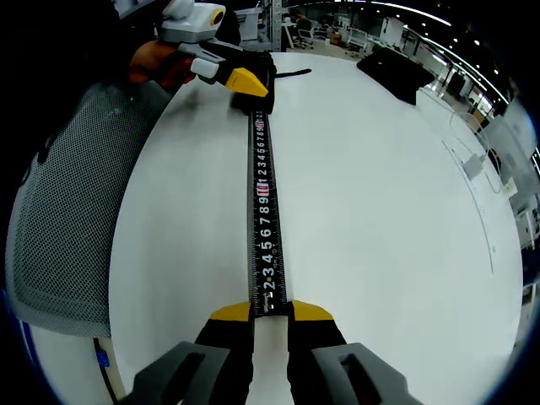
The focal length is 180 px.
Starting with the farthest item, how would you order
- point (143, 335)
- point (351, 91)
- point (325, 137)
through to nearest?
point (351, 91), point (325, 137), point (143, 335)

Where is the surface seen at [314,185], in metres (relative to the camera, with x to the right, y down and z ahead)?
(0.040, -0.028, 0.167)

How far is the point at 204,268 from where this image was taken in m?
0.136

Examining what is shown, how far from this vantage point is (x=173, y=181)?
17.5 centimetres

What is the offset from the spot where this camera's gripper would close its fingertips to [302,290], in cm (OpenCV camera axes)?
(1.9, -0.3, 0.3)

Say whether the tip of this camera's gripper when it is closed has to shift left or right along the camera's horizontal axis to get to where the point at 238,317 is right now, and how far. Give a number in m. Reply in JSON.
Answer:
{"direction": "left", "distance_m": 0.022}

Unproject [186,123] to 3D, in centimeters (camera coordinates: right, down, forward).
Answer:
(-12.9, -13.7, 22.3)

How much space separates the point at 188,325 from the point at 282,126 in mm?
237

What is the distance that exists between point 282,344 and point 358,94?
1.251ft

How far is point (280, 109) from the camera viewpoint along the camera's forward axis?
22.5cm

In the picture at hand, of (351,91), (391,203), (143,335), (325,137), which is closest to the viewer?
(143,335)

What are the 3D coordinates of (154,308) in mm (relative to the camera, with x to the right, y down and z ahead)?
(-107, 86, 120)

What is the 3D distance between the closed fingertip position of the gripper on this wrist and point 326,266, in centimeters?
4.6

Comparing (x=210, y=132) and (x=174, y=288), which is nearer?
(x=174, y=288)

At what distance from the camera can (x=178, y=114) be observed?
0.239 m

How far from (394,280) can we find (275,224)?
12.0cm

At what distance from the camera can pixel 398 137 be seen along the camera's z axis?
20.1 cm

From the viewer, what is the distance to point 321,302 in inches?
4.88

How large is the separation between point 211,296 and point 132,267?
3.72 inches

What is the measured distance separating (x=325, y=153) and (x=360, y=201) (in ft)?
0.219

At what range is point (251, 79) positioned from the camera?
16.4 centimetres

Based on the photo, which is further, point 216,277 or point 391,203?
point 391,203

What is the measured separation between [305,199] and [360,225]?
57 mm

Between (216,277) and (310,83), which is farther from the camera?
(310,83)

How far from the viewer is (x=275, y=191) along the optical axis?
15.1cm

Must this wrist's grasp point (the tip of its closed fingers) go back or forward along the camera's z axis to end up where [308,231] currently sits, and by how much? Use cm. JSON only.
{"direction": "forward", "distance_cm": 2.3}

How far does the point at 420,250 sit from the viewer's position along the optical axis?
0.444 feet
